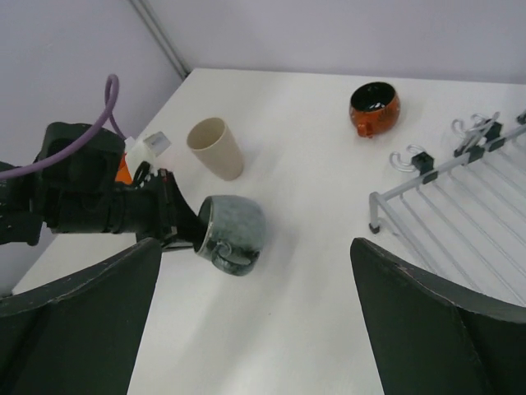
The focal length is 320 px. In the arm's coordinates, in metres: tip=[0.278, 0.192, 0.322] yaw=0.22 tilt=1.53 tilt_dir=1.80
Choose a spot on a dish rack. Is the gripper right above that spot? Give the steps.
Dish rack: at (457, 216)
Where the gripper would land: (349, 366)
Error right in the image ≈ 0.173 m
Error up in the image ≈ 0.169 m
Image right, in the arm's axes = (cos(yaw), sin(yaw)) = (cos(0.22), sin(0.22)) = (0.976, 0.218)
Image up, in the arm's axes = (-sin(yaw), cos(yaw)) = (-0.218, 0.976)
Move = error right × image right + error up × image up = 0.173 × (0.976, 0.218) + 0.169 × (-0.218, 0.976) = (0.132, 0.203) m
Goal = tip + move = (0.278, 0.192) + (0.132, 0.203) = (0.410, 0.395) m
Distance to move = √(0.132² + 0.203²) = 0.242 m
Lined up (within 0.02 m)? 0.242 ≥ 0.02, so no
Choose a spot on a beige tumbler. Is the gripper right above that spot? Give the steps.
Beige tumbler: at (223, 164)
Where the gripper would land: (349, 366)
Error right in the image ≈ -0.158 m
Error up in the image ≈ 0.325 m
Image right, in the arm's axes = (cos(yaw), sin(yaw)) = (cos(0.22), sin(0.22)) = (0.976, 0.218)
Image up, in the arm's axes = (-sin(yaw), cos(yaw)) = (-0.218, 0.976)
Move = error right × image right + error up × image up = -0.158 × (0.976, 0.218) + 0.325 × (-0.218, 0.976) = (-0.225, 0.283) m
Goal = tip + move = (0.278, 0.192) + (-0.225, 0.283) = (0.053, 0.475) m
Distance to move = √((-0.225)² + 0.283²) = 0.362 m
Lined up (within 0.02 m)? 0.362 ≥ 0.02, so no
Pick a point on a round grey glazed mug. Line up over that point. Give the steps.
Round grey glazed mug: at (233, 244)
Where the gripper would land: (349, 366)
Error right in the image ≈ -0.109 m
Error up in the image ≈ 0.130 m
Image right, in the arm's axes = (cos(yaw), sin(yaw)) = (cos(0.22), sin(0.22)) = (0.976, 0.218)
Image up, in the arm's axes = (-sin(yaw), cos(yaw)) = (-0.218, 0.976)
Move = error right × image right + error up × image up = -0.109 × (0.976, 0.218) + 0.130 × (-0.218, 0.976) = (-0.135, 0.103) m
Goal = tip + move = (0.278, 0.192) + (-0.135, 0.103) = (0.143, 0.295) m
Distance to move = √((-0.135)² + 0.103²) = 0.170 m
Lined up already (within 0.02 m)? 0.170 ≥ 0.02, so no
